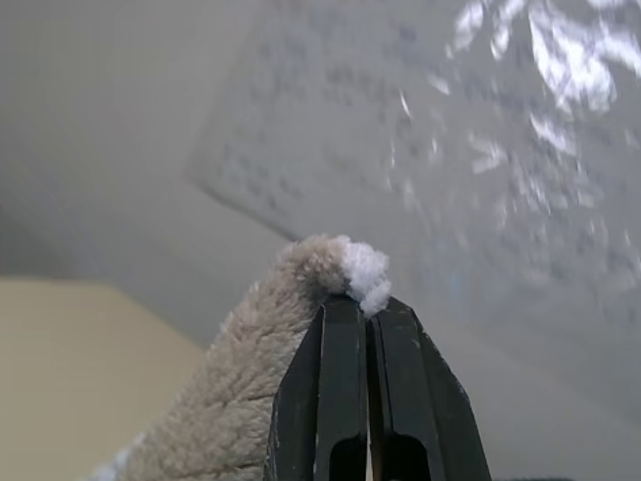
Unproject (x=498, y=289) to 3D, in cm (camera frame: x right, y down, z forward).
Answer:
(24.1, 6.7, 73.1)

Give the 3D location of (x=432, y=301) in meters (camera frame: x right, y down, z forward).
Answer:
(0.159, 0.087, 0.761)

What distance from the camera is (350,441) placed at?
0.08 m

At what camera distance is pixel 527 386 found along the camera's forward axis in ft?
2.32

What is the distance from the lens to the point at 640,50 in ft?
2.30

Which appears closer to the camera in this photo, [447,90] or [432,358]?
[432,358]

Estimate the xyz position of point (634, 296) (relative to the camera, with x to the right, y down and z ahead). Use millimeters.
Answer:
(394, 70, 673)

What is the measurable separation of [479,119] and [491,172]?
0.08m

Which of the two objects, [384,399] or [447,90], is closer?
[384,399]

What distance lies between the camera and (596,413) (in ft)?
2.22

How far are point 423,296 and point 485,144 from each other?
0.23 meters

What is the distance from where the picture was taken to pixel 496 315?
0.73m

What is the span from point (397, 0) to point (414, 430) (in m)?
0.84

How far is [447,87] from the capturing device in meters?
0.78

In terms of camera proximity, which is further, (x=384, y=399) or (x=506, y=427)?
(x=506, y=427)

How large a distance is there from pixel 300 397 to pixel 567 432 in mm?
714

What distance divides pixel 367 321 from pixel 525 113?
2.335 ft

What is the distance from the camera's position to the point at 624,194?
2.263 ft

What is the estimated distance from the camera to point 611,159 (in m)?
0.70

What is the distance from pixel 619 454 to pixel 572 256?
0.831 ft

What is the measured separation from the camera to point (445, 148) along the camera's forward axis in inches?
30.52
